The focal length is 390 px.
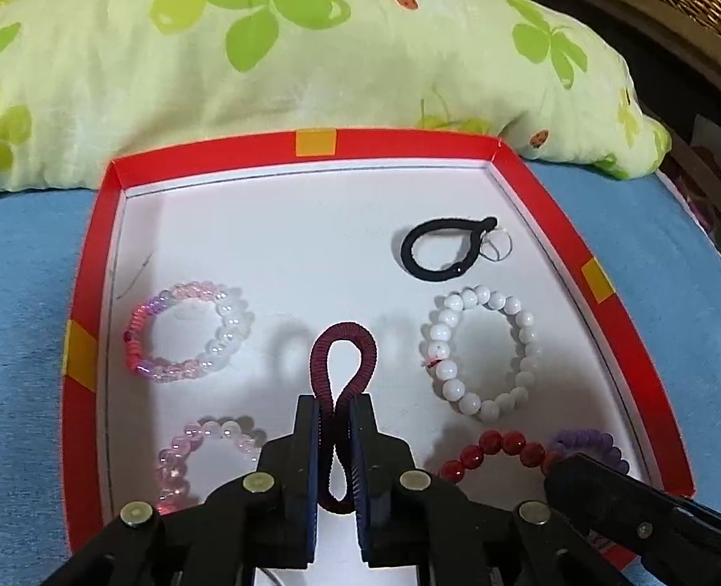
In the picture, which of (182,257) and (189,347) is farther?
(182,257)

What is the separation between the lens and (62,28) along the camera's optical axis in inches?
5.65

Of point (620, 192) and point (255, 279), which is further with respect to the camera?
point (620, 192)

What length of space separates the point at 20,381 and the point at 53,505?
0.211ft

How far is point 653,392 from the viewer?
163mm

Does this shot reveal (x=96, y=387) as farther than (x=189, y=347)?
No

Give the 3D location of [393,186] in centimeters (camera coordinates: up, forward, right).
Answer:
(6.7, 24.0, 2.1)

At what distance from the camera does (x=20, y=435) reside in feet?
0.38

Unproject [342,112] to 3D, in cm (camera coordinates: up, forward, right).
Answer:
(11.6, 23.3, -1.0)

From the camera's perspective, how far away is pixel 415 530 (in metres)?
0.07

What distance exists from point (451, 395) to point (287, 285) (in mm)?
91

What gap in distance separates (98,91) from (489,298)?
0.809ft

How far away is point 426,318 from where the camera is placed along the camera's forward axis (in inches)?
7.36

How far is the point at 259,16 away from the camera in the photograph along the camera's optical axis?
0.18 meters

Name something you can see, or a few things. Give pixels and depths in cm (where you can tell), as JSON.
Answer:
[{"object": "green leaf-print pillow", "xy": [264, 60], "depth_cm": 19.7}, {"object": "red-rimmed white tray", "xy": [312, 144], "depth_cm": 22.8}, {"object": "maroon hair tie", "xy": [342, 355]}, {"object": "white bead bracelet", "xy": [481, 360]}, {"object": "black hair tie", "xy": [446, 250]}]

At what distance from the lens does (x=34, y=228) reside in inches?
7.19

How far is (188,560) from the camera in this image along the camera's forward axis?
2.07 inches

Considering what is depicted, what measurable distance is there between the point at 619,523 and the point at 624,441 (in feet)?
0.35
